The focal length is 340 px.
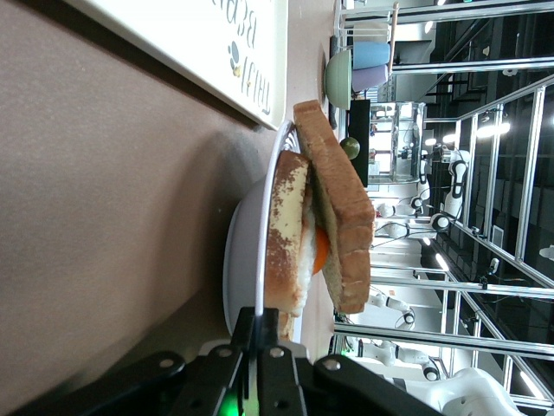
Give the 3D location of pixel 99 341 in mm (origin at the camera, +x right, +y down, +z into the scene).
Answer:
(-63, 45, 116)

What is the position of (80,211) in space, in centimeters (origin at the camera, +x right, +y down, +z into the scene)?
(-6.4, 0.0, 10.7)

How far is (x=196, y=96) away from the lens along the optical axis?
0.18 metres

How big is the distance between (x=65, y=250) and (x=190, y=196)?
81 millimetres

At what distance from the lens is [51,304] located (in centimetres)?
9.7

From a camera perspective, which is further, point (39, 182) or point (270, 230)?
point (270, 230)

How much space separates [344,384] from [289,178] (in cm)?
11.0

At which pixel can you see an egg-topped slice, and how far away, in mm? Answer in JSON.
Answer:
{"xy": [290, 234], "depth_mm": 169}

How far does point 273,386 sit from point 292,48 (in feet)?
1.36

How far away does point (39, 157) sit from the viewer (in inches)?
3.62

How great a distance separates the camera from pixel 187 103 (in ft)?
0.56

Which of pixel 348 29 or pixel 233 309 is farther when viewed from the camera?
pixel 348 29

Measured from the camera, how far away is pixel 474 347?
49.95 inches

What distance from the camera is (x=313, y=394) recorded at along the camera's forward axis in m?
0.11

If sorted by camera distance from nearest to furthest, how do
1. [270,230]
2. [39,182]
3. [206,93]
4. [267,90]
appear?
[39,182], [270,230], [206,93], [267,90]

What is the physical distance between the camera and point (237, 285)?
171 millimetres

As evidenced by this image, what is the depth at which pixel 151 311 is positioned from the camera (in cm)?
14.6

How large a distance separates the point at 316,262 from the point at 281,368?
92mm
